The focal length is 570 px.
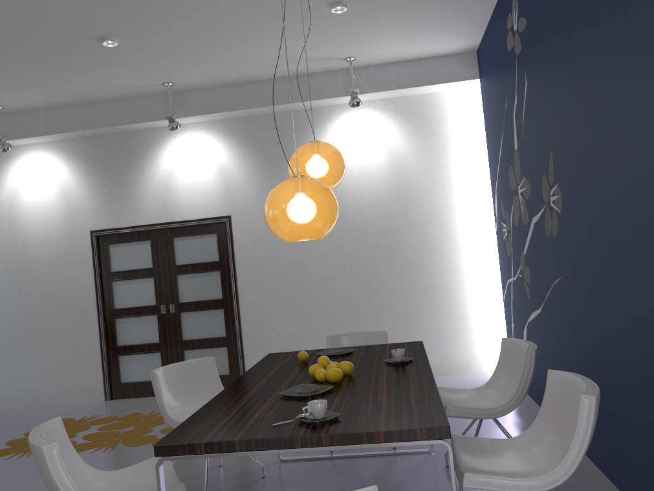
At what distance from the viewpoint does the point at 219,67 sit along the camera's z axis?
591 cm

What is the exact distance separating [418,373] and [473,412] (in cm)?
53

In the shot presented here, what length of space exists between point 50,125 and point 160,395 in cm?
434

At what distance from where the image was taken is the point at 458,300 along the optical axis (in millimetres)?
6458

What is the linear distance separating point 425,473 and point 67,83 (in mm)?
5097

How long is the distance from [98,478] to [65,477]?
47 cm

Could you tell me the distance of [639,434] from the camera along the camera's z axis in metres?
2.81

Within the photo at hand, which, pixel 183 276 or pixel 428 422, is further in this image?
pixel 183 276

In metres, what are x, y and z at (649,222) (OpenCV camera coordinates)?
(1.39, -0.10, 2.46)

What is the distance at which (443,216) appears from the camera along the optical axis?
6.49 m

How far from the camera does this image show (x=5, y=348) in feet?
23.3

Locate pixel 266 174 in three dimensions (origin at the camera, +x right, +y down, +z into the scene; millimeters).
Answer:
(-714, -831, 6735)

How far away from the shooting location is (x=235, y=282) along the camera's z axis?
675 centimetres

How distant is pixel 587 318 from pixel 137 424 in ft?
14.0

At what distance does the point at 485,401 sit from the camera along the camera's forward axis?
3.53 meters

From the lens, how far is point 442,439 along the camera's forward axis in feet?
6.84

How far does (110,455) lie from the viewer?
473 centimetres

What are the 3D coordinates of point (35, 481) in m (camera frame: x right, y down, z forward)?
(-2.17, 1.75, 4.28)

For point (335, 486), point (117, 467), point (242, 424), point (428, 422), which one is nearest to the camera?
point (428, 422)

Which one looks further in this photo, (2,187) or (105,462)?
(2,187)

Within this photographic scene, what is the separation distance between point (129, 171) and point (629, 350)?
5819 mm

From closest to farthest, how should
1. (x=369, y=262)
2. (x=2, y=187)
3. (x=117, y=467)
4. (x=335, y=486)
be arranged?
(x=335, y=486), (x=117, y=467), (x=369, y=262), (x=2, y=187)

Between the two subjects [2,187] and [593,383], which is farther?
[2,187]
